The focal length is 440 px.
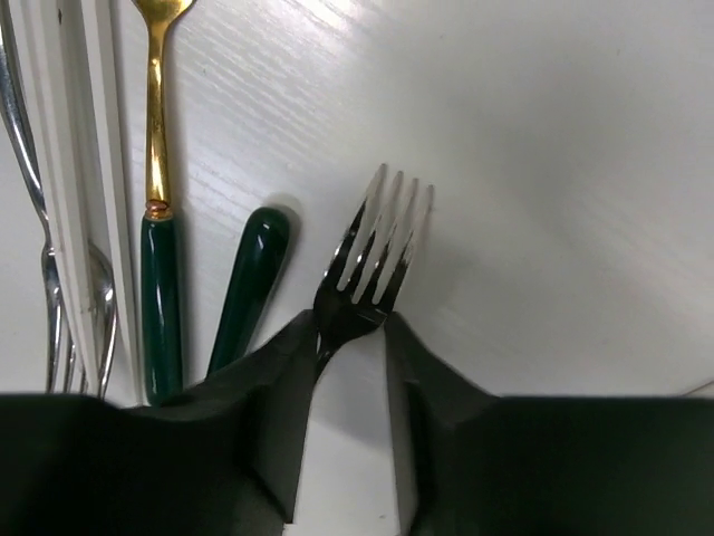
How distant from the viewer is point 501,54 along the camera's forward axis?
111mm

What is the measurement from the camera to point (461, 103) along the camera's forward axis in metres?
0.12

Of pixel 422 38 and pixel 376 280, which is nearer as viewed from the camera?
pixel 422 38

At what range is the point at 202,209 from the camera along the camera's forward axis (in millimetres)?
137

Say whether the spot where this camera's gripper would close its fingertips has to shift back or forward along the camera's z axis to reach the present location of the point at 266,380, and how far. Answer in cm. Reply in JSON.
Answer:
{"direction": "back", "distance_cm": 6.3}

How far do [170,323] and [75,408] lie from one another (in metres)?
0.13

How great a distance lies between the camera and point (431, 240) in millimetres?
135

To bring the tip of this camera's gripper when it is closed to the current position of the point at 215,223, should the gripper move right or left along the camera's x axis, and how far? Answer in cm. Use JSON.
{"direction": "left", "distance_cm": 4.2}

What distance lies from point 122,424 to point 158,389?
14.0cm

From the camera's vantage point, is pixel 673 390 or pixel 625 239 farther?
pixel 673 390

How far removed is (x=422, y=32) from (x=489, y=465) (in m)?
0.11

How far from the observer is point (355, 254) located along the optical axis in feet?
0.45

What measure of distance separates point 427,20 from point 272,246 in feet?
0.24

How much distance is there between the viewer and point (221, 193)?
134mm

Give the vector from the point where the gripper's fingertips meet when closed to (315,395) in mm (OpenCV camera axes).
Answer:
(-14, 31, 19)

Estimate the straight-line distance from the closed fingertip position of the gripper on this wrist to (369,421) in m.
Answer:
0.05

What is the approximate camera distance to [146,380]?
0.538 ft

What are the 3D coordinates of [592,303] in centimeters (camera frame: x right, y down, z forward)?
(7.3, 1.2, 14.1)

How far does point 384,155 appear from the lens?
0.410ft

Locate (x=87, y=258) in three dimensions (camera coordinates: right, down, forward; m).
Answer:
(-0.094, -0.002, 0.147)

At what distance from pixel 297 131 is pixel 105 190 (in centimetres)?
6.5

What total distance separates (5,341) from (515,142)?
0.20 meters

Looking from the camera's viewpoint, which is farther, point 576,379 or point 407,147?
point 576,379

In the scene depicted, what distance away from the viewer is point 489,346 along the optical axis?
15.1cm

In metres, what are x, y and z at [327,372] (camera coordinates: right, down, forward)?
(-0.015, 0.040, 0.162)
